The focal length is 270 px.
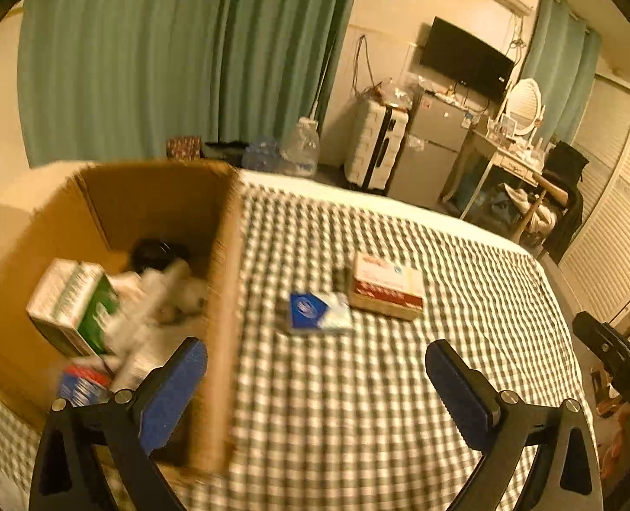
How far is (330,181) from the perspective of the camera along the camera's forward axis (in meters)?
1.814

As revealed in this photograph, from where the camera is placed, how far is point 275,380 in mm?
255

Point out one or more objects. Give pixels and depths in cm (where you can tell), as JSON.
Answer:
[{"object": "green carton", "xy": [72, 306]}, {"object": "small blue packet", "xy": [319, 312], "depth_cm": 29.7}, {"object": "cardboard box", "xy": [152, 202], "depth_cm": 26.8}]

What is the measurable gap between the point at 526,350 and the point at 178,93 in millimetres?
1956

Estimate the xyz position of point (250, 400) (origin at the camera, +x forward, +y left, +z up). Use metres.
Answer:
(0.235, 0.065, -0.146)

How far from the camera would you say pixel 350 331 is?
0.300 metres

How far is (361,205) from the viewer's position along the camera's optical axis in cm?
49.3

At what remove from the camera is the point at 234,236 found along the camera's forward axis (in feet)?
0.761

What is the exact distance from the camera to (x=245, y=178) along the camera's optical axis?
0.470 meters

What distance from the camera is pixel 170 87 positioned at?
1.179 metres

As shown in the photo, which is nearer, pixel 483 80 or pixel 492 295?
pixel 492 295

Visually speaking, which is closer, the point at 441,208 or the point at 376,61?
the point at 376,61

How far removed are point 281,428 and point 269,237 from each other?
0.263 meters

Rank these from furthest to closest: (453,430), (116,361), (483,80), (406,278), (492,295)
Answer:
(483,80)
(492,295)
(406,278)
(453,430)
(116,361)

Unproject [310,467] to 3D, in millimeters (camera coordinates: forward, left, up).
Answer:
(195, 4, -203)

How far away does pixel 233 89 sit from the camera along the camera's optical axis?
5.496 feet

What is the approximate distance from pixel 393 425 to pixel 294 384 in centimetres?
12.1

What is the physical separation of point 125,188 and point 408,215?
48.2 centimetres
